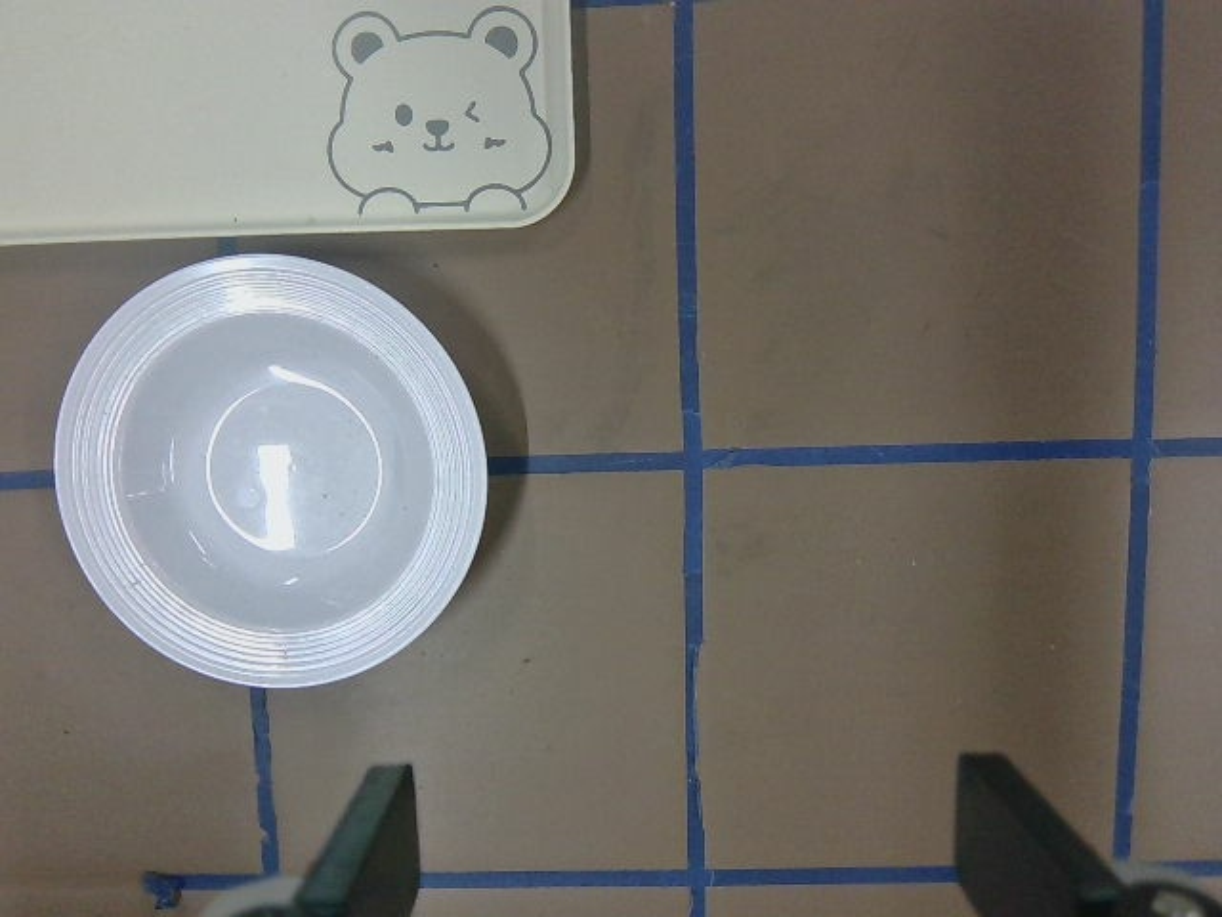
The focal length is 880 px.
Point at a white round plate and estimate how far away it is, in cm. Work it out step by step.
Pixel: (273, 467)
Endpoints: (271, 256), (271, 686)
Size in the image = 686 - 256 = 430 px
Real size: about 22.1 cm
Depth = focal length * real size / size in the image = 880 * 22.1 / 430 = 45.2 cm
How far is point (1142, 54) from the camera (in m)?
0.444
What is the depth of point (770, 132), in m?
0.454
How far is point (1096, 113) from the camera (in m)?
0.448
